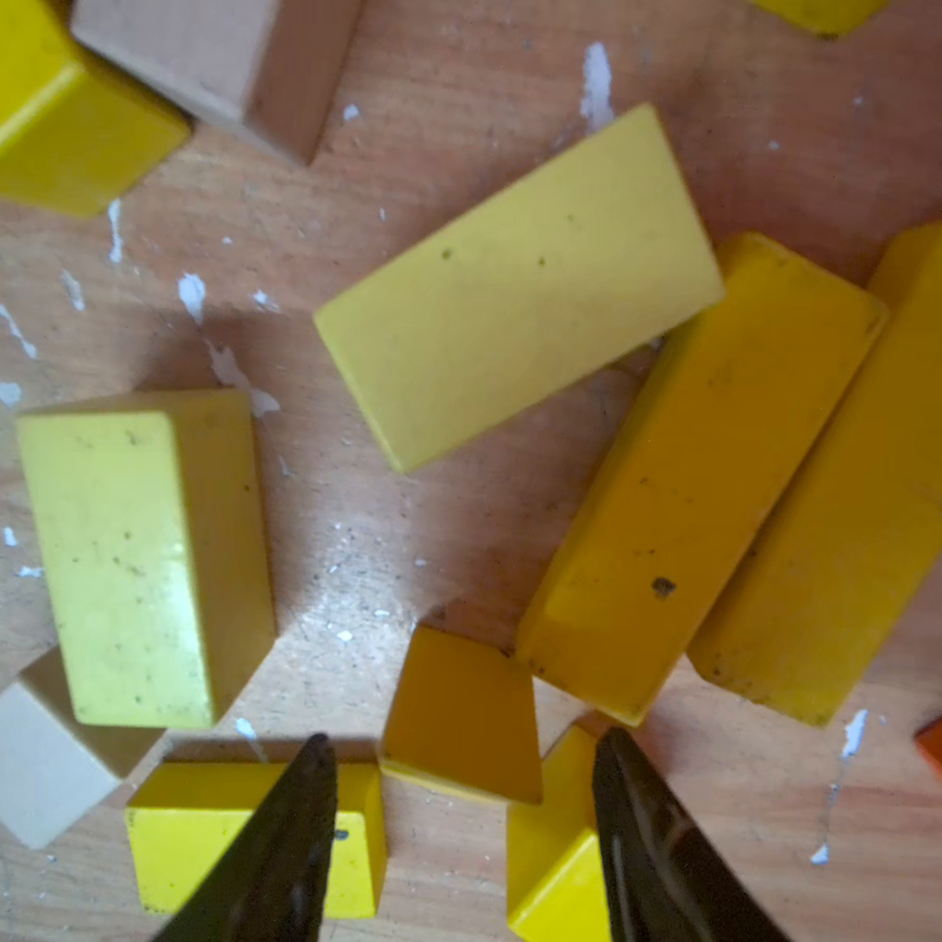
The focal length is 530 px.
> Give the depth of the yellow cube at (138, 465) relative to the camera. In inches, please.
3.7 inches
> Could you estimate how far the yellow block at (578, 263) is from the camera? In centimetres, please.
8.1 centimetres
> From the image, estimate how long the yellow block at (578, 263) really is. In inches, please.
2.3 inches
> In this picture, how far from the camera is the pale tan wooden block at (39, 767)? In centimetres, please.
10.8 centimetres
